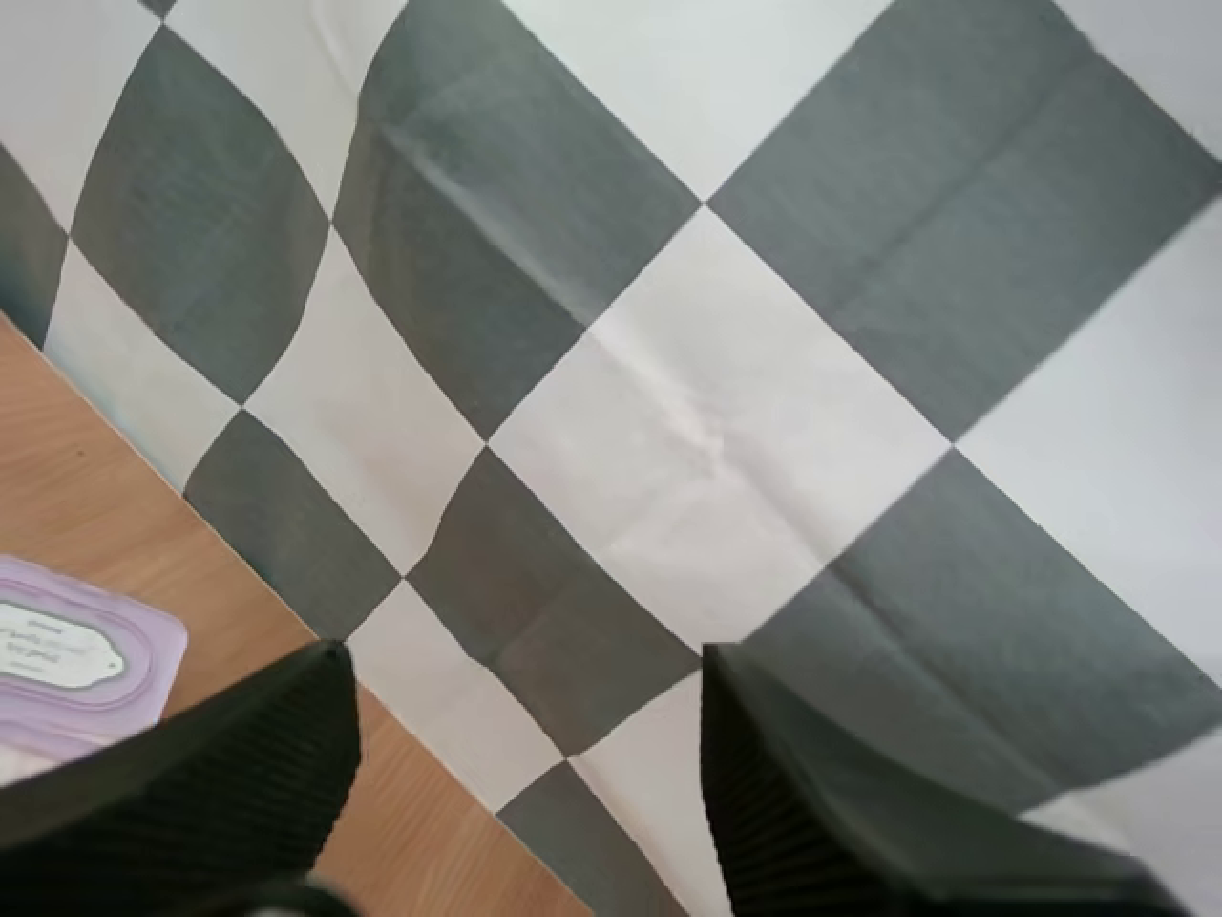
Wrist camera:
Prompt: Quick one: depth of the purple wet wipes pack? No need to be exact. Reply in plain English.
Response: Estimated at 338 millimetres.

